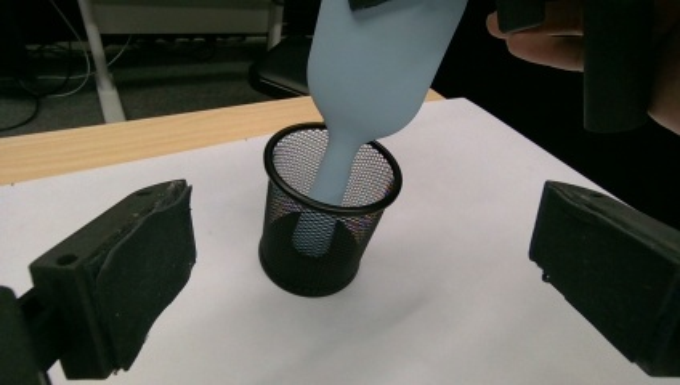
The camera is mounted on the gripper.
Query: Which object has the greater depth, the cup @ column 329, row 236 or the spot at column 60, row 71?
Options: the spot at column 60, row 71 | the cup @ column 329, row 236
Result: the spot at column 60, row 71
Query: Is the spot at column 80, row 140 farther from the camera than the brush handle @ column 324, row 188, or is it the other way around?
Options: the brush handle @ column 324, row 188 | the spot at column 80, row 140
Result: the spot at column 80, row 140
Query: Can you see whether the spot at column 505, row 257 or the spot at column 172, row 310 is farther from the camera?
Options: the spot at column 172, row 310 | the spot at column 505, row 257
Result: the spot at column 505, row 257
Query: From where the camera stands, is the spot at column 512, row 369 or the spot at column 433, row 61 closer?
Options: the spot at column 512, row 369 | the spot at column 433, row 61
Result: the spot at column 433, row 61
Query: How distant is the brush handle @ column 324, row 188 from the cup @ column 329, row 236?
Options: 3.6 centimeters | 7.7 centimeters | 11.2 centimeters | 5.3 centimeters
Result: 3.6 centimeters
